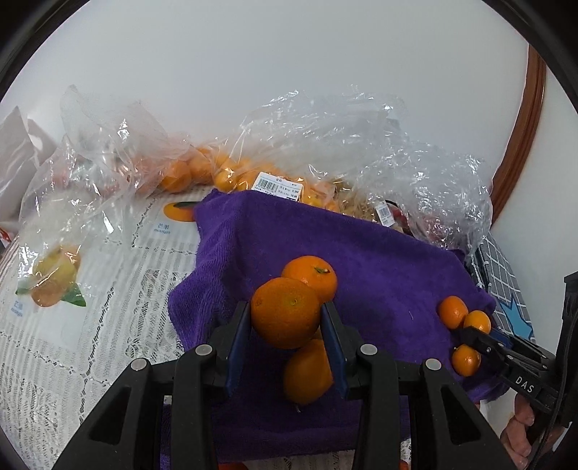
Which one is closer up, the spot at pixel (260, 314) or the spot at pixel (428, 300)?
The spot at pixel (260, 314).
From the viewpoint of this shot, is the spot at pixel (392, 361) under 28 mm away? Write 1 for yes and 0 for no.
0
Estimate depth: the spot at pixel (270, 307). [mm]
Roughly 108 mm.
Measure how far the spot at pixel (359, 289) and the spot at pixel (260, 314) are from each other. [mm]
Roughly 130 mm.
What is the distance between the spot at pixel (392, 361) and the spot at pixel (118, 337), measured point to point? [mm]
Roughly 155 mm.
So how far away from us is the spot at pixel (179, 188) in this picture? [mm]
Roughly 236 mm.
